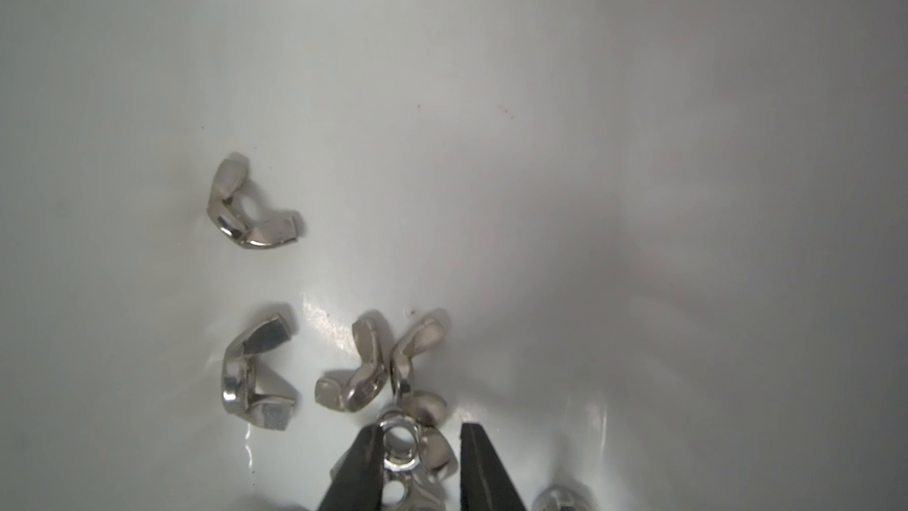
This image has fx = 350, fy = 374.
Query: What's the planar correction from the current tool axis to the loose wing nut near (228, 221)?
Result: left 6.6 cm and up 4.4 cm
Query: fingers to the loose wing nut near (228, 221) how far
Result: roughly 9.0 cm
